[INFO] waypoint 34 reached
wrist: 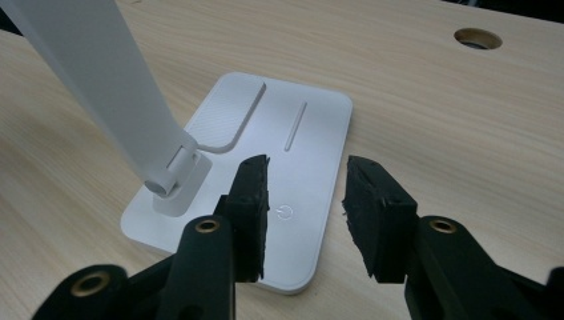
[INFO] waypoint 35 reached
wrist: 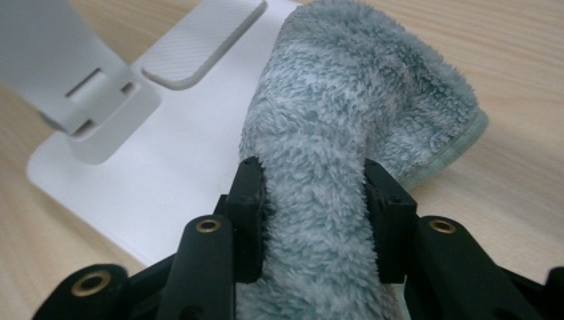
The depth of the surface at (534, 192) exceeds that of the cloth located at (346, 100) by 3.8 cm.
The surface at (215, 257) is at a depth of 5.8 cm.
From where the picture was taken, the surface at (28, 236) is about 13.8 cm away.
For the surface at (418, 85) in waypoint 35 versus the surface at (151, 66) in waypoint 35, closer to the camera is the surface at (418, 85) in waypoint 35.
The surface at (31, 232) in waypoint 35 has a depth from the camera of 13.8 cm.
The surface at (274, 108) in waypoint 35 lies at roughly 8.7 cm from the camera.
